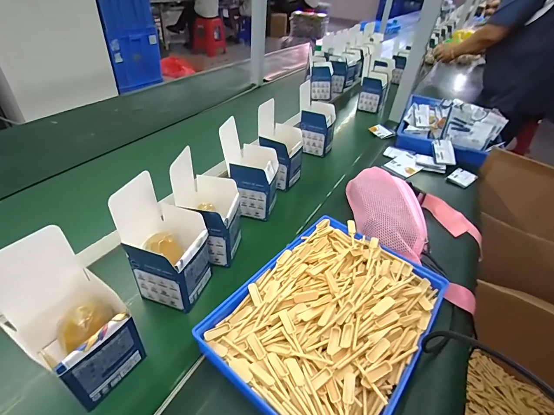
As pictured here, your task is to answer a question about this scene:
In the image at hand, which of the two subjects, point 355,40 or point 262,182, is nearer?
point 262,182

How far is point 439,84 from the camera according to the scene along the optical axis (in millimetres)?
2070

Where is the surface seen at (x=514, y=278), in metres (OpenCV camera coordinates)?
(0.716, 0.214, 0.922)

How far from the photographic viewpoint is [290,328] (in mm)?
404

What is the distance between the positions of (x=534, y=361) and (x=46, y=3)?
264.6cm

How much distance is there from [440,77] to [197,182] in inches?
83.76

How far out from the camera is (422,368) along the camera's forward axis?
0.394m

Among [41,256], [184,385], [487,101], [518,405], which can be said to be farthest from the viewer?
[487,101]

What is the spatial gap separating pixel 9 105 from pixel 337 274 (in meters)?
2.130

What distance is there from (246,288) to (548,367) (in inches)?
34.18

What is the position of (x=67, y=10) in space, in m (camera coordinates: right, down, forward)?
(-1.229, -1.155, 1.792)

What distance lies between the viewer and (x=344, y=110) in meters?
1.476

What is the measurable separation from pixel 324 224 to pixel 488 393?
0.638 metres

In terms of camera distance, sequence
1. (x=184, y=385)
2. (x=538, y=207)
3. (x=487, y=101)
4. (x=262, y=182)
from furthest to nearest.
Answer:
(x=487, y=101)
(x=538, y=207)
(x=262, y=182)
(x=184, y=385)

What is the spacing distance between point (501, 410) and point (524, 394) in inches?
4.47

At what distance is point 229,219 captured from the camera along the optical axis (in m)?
0.483

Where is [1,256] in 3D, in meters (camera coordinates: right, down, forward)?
(-0.266, 0.048, 0.295)

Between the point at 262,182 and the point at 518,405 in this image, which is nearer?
the point at 262,182

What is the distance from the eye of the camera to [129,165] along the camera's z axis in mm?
781

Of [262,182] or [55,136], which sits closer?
[262,182]

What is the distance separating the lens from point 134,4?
2084 millimetres

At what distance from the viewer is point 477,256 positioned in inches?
23.91

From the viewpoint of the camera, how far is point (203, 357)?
0.396m
